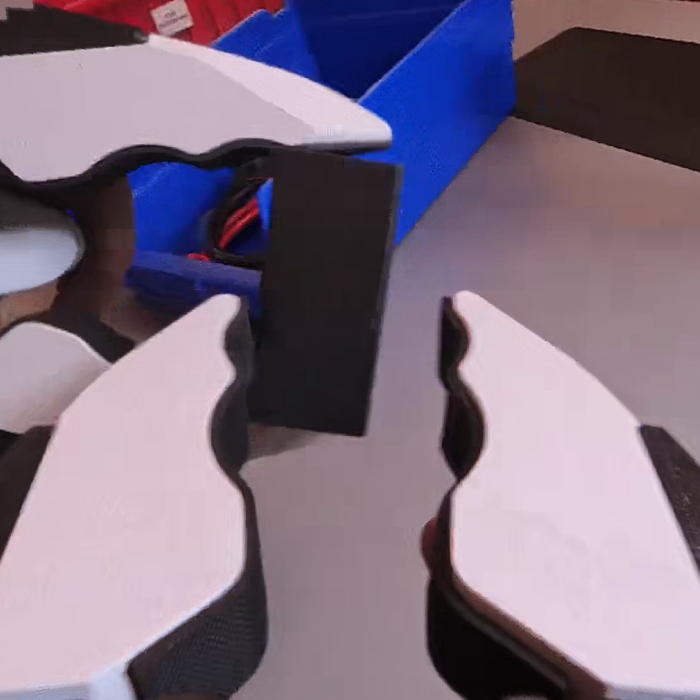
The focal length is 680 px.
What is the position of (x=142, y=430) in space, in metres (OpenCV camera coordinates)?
(-0.028, 0.011, 0.093)

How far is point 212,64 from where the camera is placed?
0.469 feet

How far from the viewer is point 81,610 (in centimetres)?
6.9

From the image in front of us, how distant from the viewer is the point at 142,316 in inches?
18.40

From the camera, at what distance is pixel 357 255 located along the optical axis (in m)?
0.125

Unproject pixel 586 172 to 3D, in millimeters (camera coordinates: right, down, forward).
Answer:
(148, -112, 425)

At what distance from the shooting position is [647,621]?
0.068 m

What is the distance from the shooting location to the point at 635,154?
1.392 feet

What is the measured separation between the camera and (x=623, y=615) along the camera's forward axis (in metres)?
0.069

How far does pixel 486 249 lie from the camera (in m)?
0.401

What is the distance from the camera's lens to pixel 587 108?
0.485m
